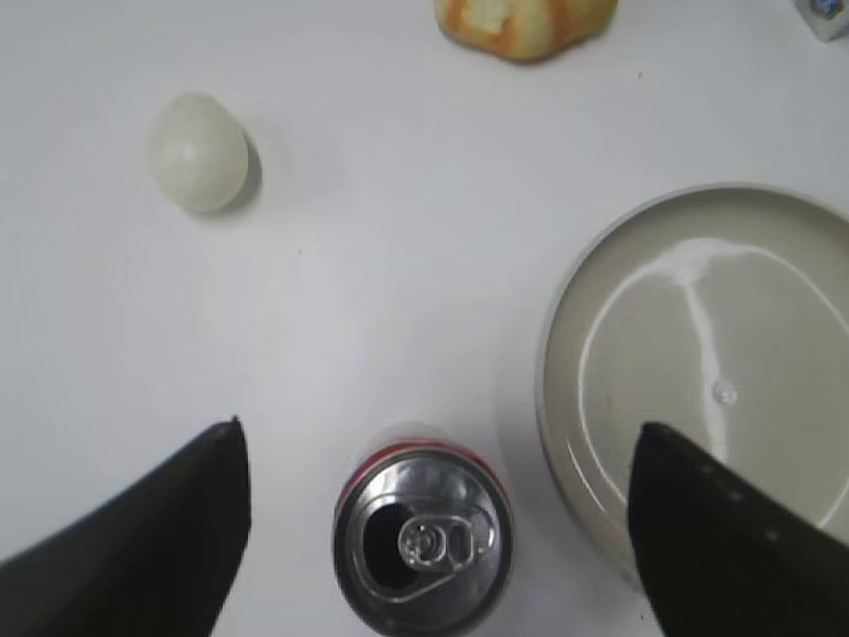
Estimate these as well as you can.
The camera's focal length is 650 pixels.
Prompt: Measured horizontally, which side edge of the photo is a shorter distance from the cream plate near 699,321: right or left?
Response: right

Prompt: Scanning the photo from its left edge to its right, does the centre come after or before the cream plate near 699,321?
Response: before

